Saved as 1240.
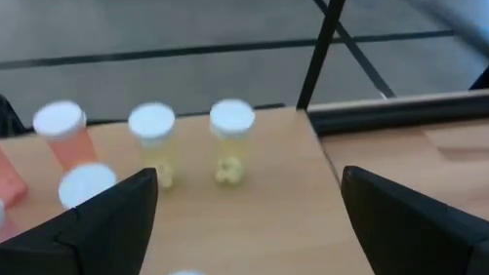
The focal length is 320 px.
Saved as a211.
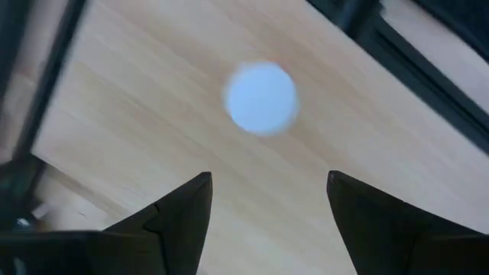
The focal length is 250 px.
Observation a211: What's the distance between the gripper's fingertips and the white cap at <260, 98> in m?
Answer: 0.041 meters.
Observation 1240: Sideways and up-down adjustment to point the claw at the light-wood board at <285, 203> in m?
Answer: 0.034 meters to the right and 0.068 meters down.
